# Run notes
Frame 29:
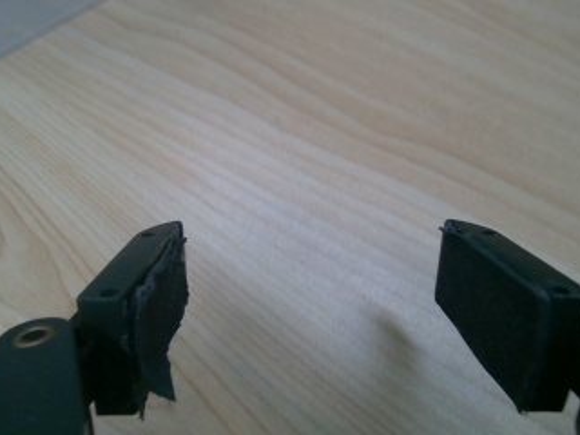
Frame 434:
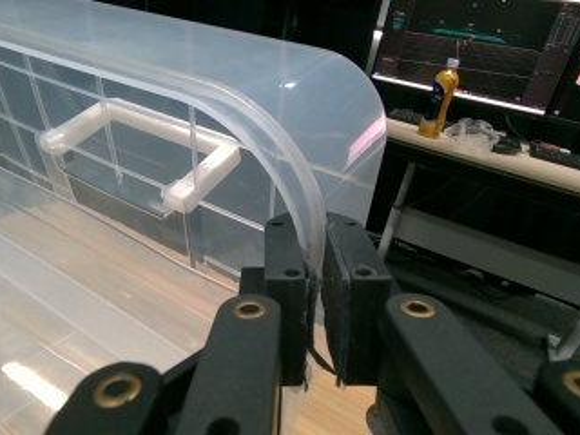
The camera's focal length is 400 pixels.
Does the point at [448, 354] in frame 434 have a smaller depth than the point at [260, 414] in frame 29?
yes

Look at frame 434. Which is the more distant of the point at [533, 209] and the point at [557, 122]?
the point at [533, 209]

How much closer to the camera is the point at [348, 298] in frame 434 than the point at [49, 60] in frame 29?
10.0 centimeters

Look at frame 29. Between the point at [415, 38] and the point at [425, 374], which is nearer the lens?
the point at [425, 374]

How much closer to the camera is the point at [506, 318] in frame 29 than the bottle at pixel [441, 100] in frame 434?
106.0 centimeters

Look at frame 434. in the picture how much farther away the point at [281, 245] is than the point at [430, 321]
2.4 centimeters

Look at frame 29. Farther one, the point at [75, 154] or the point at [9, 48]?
the point at [9, 48]

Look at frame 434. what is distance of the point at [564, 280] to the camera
142.7 centimeters

